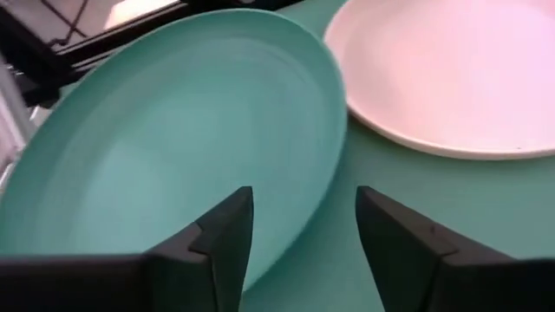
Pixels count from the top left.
The point at 103,122 and the point at 159,165 differ in depth, and the closer of them is the point at 159,165.
The depth at the point at 395,202 is 0.09 m.
The segment joining the point at 103,122 and the point at 519,230 has a length of 0.29 m.
The distance from the camera to the point at 519,230 is 0.12 m.
